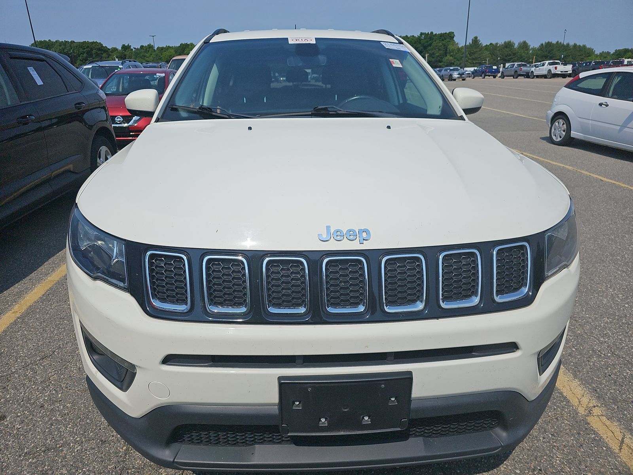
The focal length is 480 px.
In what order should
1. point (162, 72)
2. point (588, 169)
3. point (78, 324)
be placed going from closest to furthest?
point (78, 324) < point (588, 169) < point (162, 72)

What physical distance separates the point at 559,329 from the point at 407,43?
2647 mm

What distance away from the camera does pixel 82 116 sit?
5359 millimetres

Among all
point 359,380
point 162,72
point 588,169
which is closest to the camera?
point 359,380

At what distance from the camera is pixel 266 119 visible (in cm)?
250

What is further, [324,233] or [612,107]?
[612,107]

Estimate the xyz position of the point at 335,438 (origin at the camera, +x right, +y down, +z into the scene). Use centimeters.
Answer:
(6, 65, 157)

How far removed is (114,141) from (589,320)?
566 cm

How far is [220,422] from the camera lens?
1516 millimetres

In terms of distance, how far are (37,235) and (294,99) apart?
3.35 metres

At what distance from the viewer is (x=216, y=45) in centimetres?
316

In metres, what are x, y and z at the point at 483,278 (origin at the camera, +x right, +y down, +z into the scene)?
(0.54, 0.13, 1.55)

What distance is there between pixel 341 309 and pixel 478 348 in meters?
0.47

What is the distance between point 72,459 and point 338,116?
205 cm

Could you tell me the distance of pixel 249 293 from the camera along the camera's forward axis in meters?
1.48

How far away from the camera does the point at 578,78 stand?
945 cm

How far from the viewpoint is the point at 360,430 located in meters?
1.53

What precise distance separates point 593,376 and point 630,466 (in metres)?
0.65

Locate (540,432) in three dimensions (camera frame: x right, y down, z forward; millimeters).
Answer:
(1018, 885, 2197)

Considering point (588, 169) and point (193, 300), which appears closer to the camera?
point (193, 300)

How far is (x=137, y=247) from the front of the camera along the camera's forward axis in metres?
1.55

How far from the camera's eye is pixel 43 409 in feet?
7.59

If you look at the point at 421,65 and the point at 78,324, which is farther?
the point at 421,65
